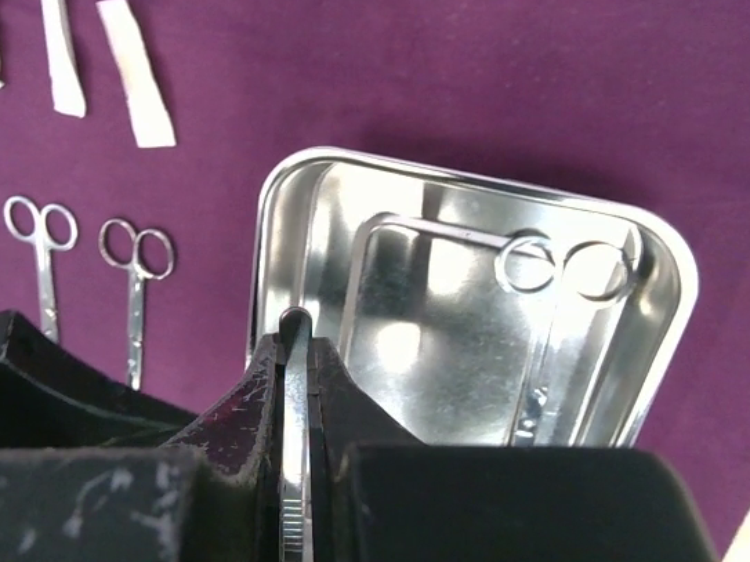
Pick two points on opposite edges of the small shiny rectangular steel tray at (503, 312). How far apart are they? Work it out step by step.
Actual span ≈ 15.9 cm
Edge pixels: (254, 271), (673, 350)
Span in pixels = √((673 − 254)² + (350 − 271)²) = 426 px
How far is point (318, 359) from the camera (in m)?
0.12
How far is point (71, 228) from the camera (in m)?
0.32
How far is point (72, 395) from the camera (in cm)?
16.7
